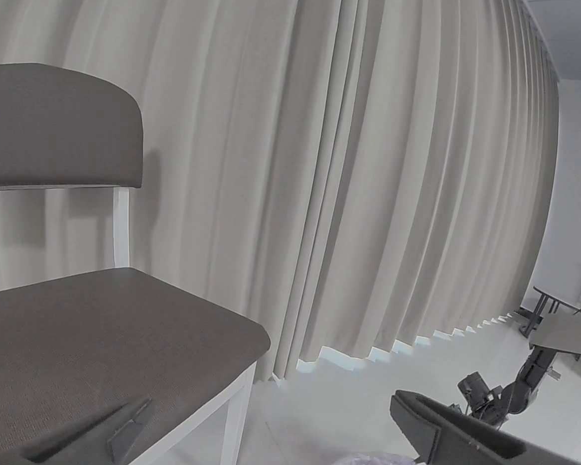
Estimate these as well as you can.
Q1. Which is at a greater distance from the camera, pixel (277,357) or pixel (374,301)?
[A] pixel (374,301)
[B] pixel (277,357)
A1. A

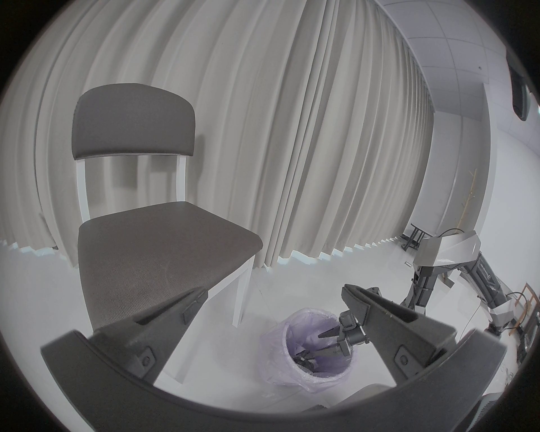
Q2. Which is at a greater distance from the camera, pixel (201,123) or pixel (340,267)?
[A] pixel (201,123)
[B] pixel (340,267)
A2. B

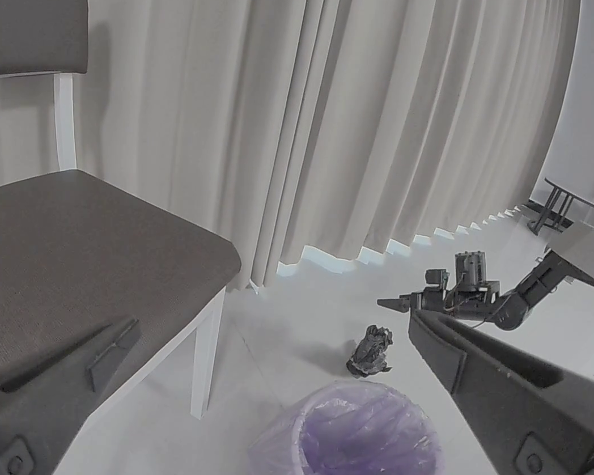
Q3. Which is at a greater distance from the camera, pixel (258,283) or pixel (185,196)?
[A] pixel (185,196)
[B] pixel (258,283)
A3. B

